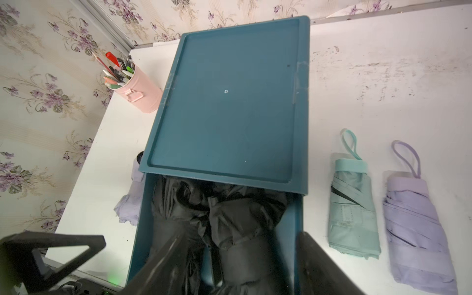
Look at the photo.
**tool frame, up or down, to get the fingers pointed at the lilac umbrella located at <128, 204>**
Move down.

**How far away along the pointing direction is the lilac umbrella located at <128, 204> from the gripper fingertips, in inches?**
8 in forward.

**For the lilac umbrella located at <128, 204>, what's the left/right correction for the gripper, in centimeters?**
Should be 25 cm to the left.

